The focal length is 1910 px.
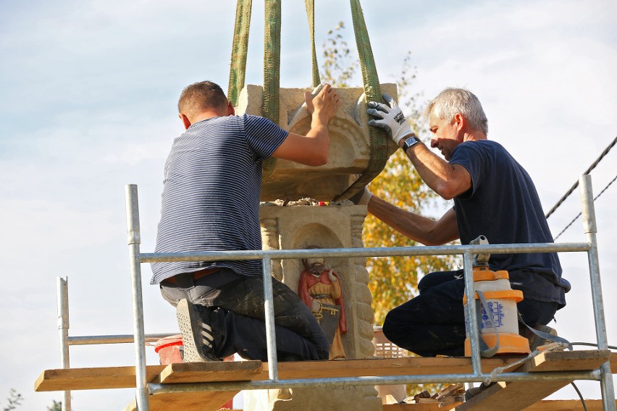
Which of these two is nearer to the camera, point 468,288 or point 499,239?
point 468,288

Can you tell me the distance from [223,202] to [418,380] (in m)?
1.55

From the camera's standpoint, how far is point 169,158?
35.2 ft

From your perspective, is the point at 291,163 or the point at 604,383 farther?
the point at 291,163

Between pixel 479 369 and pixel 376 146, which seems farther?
pixel 376 146

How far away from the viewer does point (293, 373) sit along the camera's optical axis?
387 inches

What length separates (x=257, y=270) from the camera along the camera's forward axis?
10.2m

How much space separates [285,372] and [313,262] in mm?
2948

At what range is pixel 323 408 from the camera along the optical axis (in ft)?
39.7

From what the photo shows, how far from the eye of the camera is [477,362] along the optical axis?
945 centimetres

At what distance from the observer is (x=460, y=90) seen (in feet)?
42.1

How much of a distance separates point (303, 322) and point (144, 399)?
159cm

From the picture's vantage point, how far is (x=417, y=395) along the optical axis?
43.5ft

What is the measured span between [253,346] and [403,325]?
2.14 m

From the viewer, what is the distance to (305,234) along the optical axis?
12961 millimetres

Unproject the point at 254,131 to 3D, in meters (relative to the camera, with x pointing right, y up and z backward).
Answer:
(-0.30, 0.41, -10.47)

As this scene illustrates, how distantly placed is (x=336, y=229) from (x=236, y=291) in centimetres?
296

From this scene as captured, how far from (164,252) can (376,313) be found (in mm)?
18030

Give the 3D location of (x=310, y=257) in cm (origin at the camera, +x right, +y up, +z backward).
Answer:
(1, -26, -948)

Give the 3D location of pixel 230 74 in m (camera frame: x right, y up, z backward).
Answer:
(-0.54, 0.91, -13.29)

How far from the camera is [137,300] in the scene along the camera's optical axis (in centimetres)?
877
